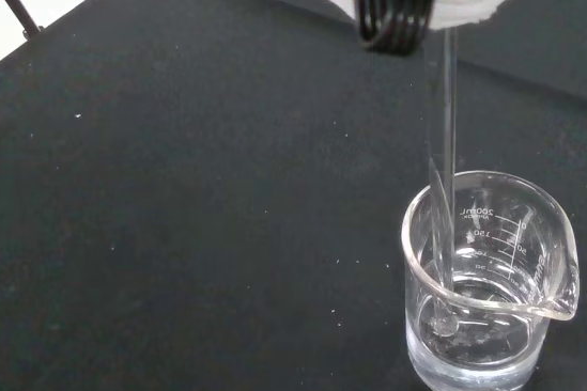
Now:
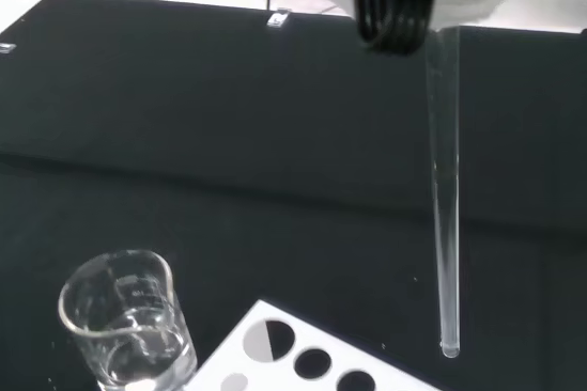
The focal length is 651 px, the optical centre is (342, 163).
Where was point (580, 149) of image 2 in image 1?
out of view
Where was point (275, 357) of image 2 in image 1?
out of view
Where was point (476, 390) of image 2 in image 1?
out of view
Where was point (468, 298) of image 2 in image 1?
out of view
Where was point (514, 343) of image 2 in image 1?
out of view
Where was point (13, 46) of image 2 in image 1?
out of view
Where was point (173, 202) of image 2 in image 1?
[492, 108]
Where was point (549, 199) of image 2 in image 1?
out of view
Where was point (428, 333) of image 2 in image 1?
out of view
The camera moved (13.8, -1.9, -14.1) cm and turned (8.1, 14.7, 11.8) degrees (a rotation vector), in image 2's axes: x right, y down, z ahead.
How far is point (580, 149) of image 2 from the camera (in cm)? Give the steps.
Same point in image 1: out of view, so can't triangulate
Estimated depth ≈ 63.9 cm
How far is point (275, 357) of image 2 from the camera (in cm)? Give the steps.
Same point in image 1: out of view, so can't triangulate
Estimated depth ≈ 43.7 cm
